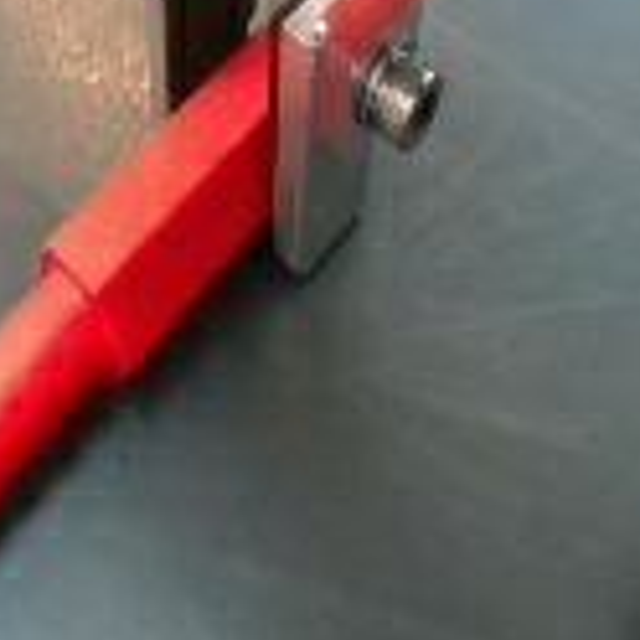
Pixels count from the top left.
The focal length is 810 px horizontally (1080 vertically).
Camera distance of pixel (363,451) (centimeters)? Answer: roughly 13.1 centimeters
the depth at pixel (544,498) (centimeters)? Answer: roughly 13.0 centimeters
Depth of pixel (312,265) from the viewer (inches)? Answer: roughly 5.7 inches
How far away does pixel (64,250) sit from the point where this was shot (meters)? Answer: roughly 0.130 meters
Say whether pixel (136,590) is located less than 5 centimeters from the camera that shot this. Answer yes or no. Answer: no
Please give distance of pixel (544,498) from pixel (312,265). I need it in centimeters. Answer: roughly 4.8 centimeters
